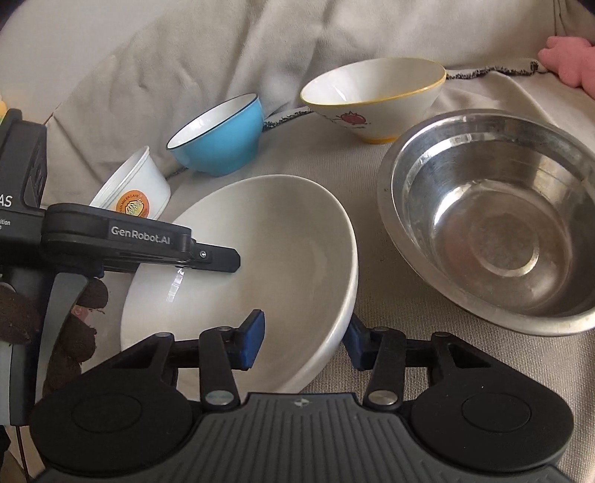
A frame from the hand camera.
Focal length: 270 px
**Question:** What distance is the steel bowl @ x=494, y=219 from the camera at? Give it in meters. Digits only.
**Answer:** 0.163

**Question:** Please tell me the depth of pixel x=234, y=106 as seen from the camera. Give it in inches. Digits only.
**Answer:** 14.4

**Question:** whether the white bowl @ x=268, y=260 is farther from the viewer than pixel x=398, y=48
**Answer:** No

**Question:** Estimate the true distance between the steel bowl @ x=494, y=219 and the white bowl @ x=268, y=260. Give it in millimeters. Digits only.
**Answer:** 161

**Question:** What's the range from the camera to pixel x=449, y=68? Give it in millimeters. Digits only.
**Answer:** 362

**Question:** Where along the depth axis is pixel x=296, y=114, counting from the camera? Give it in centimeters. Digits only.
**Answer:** 38.5

